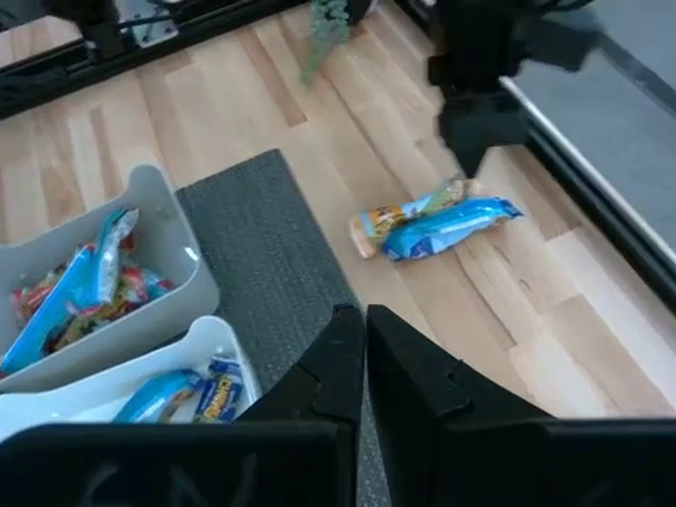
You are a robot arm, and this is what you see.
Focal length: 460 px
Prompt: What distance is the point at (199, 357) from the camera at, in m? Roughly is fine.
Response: 0.37

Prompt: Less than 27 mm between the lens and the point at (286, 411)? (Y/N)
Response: N

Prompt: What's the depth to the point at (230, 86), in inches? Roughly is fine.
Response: 22

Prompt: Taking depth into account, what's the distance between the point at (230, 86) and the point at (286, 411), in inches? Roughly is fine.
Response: 22

